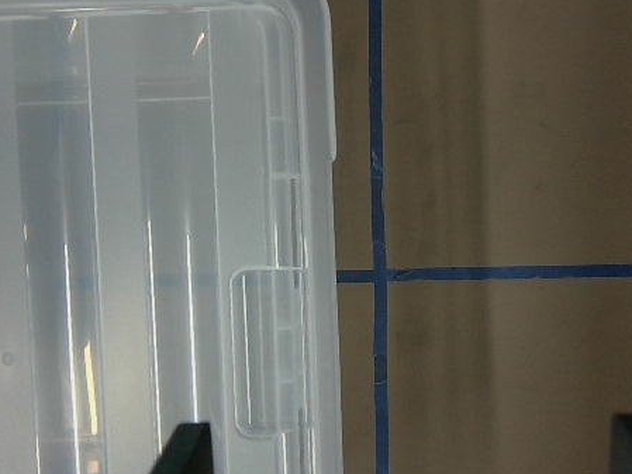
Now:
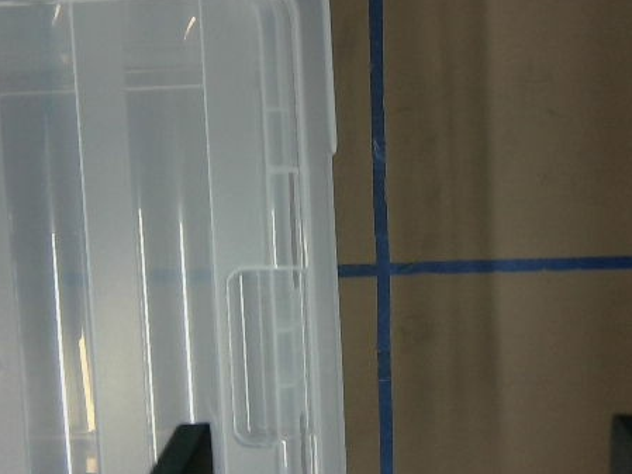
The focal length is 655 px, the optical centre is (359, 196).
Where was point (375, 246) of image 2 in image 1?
[372, 253]
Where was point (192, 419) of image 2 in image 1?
[194, 419]
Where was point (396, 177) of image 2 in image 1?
[394, 187]
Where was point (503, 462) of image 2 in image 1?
[496, 464]
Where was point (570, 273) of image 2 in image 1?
[562, 280]
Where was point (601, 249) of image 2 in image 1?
[592, 257]
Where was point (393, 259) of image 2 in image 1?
[390, 266]
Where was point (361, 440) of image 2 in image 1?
[358, 442]
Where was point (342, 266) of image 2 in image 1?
[341, 271]
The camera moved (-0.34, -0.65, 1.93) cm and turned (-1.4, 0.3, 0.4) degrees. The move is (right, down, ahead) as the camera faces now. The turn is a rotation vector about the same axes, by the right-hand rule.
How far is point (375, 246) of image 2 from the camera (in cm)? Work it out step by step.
In image 1: (372, 253)
Lens distortion: small
Corrected for the turn = (372, 253) rotated by (1.4, -0.3, -0.4) degrees = (369, 237)
Shift in y = 237 - 246 = -9 px, too small to triangulate
Depth ≈ 49.3 cm
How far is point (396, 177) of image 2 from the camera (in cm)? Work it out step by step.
In image 1: (394, 187)
Lens distortion: small
Corrected for the turn = (394, 187) rotated by (1.4, -0.3, -0.4) degrees = (390, 171)
Shift in x = 390 - 396 = -6 px, too small to triangulate
Depth ≈ 49.0 cm
